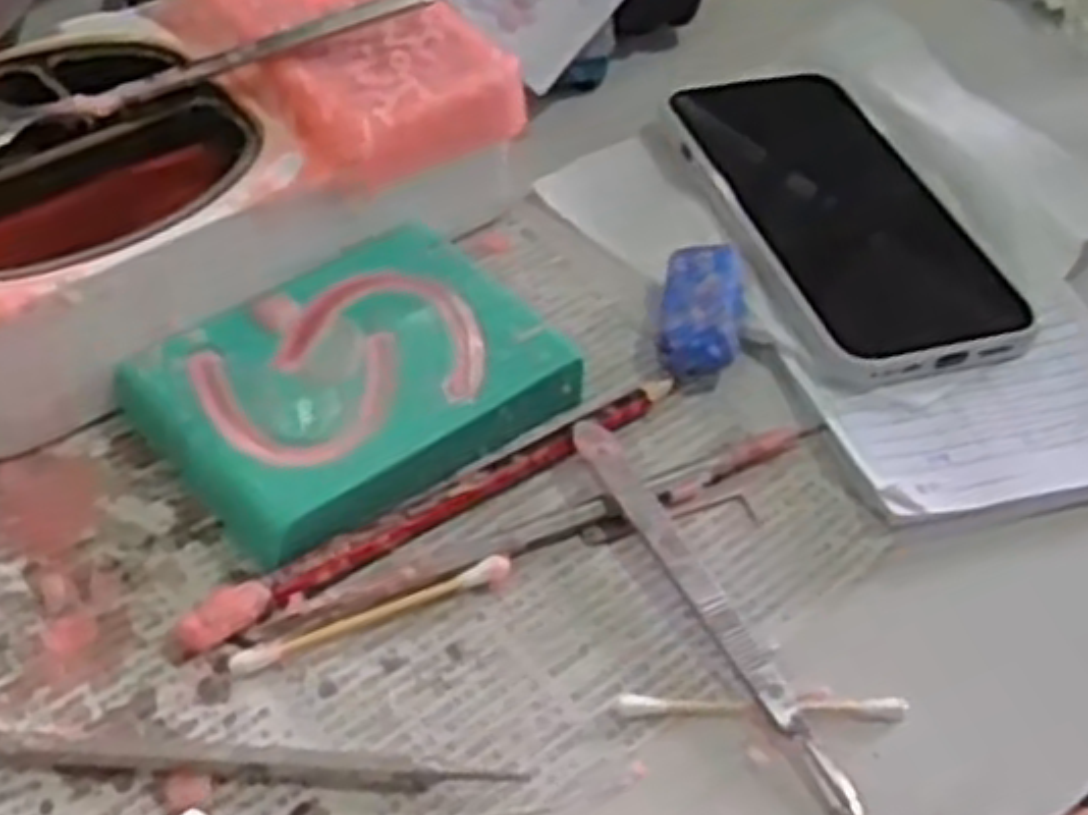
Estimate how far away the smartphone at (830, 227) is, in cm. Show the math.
Edge pixels: (712, 84), (952, 366)
True size across the view ≈ 12.4 cm
Size in pixels = sqrt((952 - 712)^2 + (366 - 84)^2) = 370 px
Focal length ≈ 1380 px
Distance from the camera = focal length * true size / size in pixels = 1380 * 12.4 / 370 = 46.2 cm
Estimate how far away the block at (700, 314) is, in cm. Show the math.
Edge pixels: (700, 246), (700, 381)
True size across the view ≈ 4.1 cm
Size in pixels = 381 - 246 = 135 px
Distance from the camera = focal length * true size / size in pixels = 1380 * 4.1 / 135 = 41.9 cm
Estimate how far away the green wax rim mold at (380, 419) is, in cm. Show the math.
Edge pixels: (181, 482), (529, 303)
True size across the view ≈ 11.0 cm
Size in pixels = sqrt((529 - 181)^2 + (482 - 303)^2) = 391 px
Distance from the camera = focal length * true size / size in pixels = 1380 * 11.0 / 391 = 38.8 cm
